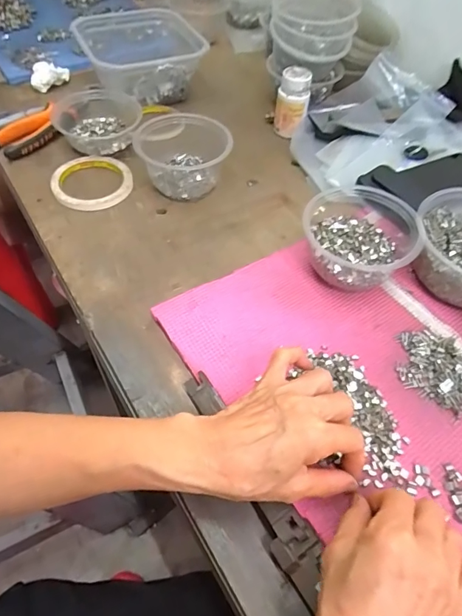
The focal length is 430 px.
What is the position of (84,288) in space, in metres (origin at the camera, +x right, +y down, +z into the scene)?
(-0.152, -0.020, 0.441)

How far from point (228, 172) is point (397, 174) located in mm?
219

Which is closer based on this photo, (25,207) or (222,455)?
(222,455)

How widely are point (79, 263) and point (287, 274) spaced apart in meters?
0.23

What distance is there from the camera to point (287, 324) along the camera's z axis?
0.42 m

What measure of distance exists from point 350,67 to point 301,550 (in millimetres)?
650

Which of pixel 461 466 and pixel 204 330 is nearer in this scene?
pixel 461 466

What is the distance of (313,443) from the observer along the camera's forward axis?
27.7 cm

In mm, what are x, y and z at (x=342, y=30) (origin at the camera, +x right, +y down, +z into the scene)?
(147, -367, 562)

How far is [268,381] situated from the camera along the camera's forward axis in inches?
12.65

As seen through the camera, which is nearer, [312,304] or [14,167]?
[312,304]

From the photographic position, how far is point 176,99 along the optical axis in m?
0.65

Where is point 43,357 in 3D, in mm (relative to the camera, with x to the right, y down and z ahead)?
(-434, 115, 986)

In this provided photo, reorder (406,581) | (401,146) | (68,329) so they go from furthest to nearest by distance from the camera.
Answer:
(68,329)
(401,146)
(406,581)

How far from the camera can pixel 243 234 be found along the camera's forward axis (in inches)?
19.53

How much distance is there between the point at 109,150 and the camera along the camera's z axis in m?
0.56

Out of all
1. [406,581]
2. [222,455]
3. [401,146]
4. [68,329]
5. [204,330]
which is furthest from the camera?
[68,329]

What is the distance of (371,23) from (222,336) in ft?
1.74

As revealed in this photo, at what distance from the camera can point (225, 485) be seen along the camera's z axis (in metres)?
0.28

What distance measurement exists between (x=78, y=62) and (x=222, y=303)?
522 mm

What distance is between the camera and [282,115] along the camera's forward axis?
0.59 m

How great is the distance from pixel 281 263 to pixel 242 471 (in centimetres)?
25.1

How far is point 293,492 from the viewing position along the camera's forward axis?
288 mm
